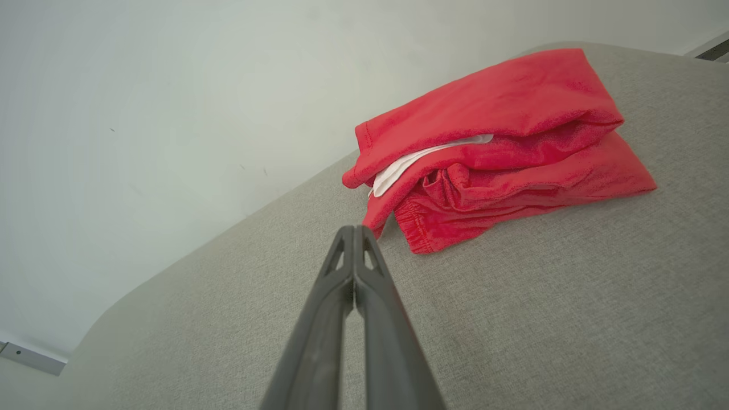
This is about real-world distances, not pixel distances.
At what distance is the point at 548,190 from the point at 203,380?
12.79 inches

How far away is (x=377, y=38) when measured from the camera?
51.0 cm

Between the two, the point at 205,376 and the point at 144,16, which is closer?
the point at 205,376

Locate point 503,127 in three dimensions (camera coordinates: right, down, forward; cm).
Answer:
(9.4, -5.1, 18.7)

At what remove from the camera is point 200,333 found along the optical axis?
299mm

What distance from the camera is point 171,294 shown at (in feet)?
1.333

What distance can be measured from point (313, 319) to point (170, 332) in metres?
0.369

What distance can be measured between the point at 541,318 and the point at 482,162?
10.3 cm

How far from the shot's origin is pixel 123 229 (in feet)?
2.185

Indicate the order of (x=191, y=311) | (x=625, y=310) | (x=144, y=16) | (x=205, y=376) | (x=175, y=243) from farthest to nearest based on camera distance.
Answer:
(x=175, y=243) → (x=144, y=16) → (x=191, y=311) → (x=205, y=376) → (x=625, y=310)

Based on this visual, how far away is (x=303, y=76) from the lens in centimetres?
53.1

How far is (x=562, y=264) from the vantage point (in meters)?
0.170

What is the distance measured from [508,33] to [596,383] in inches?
23.37

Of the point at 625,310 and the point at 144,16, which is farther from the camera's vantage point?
the point at 144,16

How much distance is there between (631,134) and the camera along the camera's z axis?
212 mm

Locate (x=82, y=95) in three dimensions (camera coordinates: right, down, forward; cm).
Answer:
(-52.2, -20.1, 49.7)

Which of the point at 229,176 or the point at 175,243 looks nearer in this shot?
the point at 229,176

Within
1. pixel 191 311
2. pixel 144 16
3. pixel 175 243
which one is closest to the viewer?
pixel 191 311

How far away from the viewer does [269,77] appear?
1.724ft

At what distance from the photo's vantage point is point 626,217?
0.168 meters

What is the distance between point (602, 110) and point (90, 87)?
2.427 ft

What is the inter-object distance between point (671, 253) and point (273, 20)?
57.5cm

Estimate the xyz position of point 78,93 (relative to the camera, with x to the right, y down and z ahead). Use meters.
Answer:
(-0.525, -0.204, 0.493)
